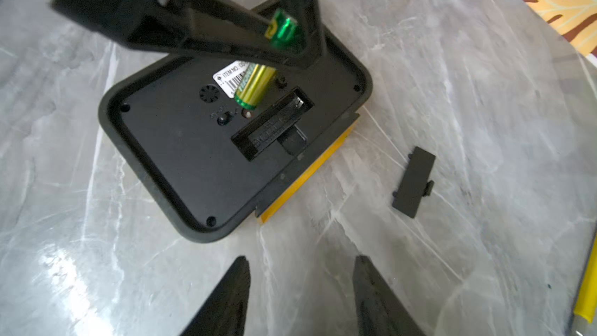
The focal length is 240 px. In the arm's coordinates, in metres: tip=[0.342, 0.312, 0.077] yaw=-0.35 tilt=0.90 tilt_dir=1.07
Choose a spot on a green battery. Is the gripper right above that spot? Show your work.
Green battery: at (282, 31)
Going straight down, the gripper lands at: (281, 260)
Offset right in the picture: about -0.016 m
Offset up in the picture: about 0.087 m
Picture right, in the arm's axes = (cos(yaw), sin(yaw)) = (cos(-0.35), sin(-0.35)) = (0.939, -0.343)
Picture up, in the arm's axes = (-sin(yaw), cos(yaw)) = (0.343, 0.939)
Move = offset right * picture right + offset up * picture up = -0.016 * (0.939, -0.343) + 0.087 * (0.343, 0.939) = (0.015, 0.087) m
Target = tip + move = (0.342, 0.312) + (0.015, 0.087) = (0.357, 0.399) m
Length of the move = sqrt(0.015^2 + 0.087^2) = 0.088 m
Lined up (within 0.02 m)? 0.088 >= 0.02, so no
